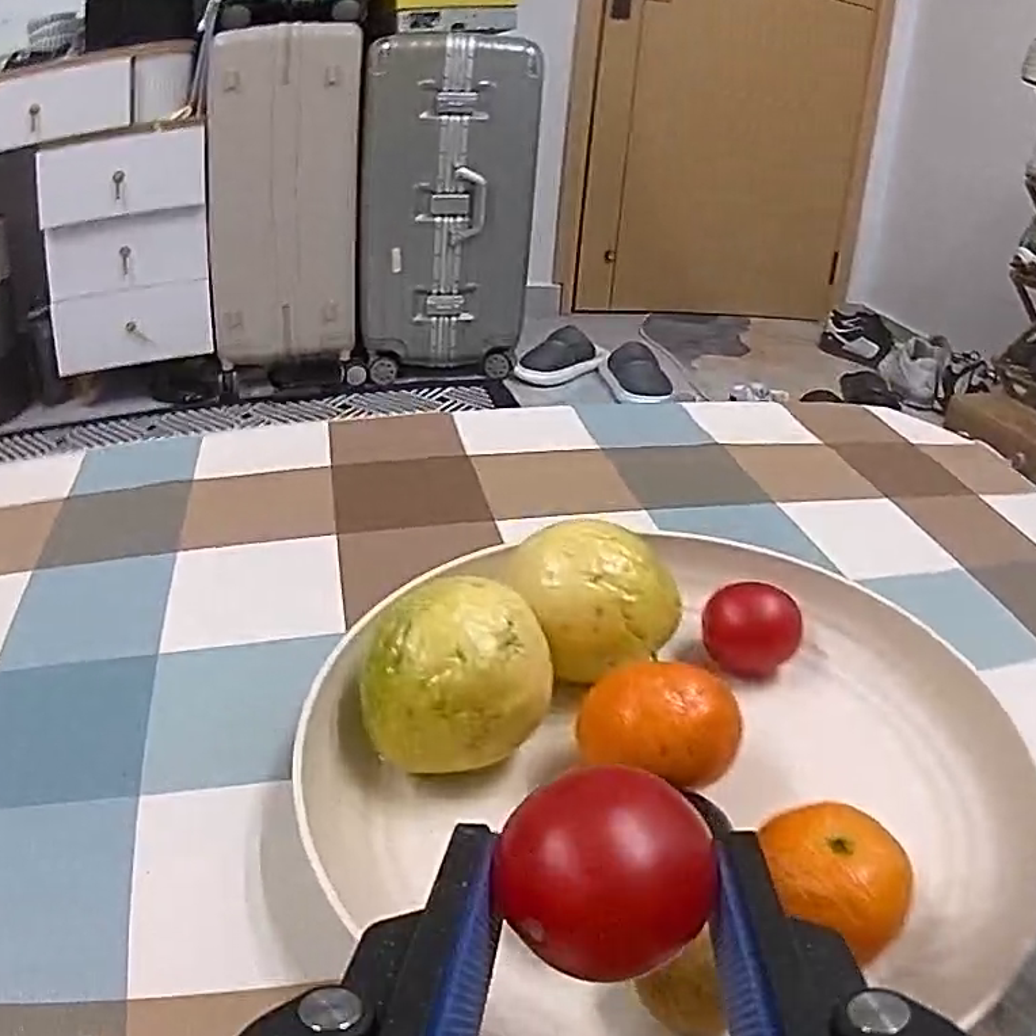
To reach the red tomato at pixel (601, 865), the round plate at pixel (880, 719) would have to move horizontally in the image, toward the left.
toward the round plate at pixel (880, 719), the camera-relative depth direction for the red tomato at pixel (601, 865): farther
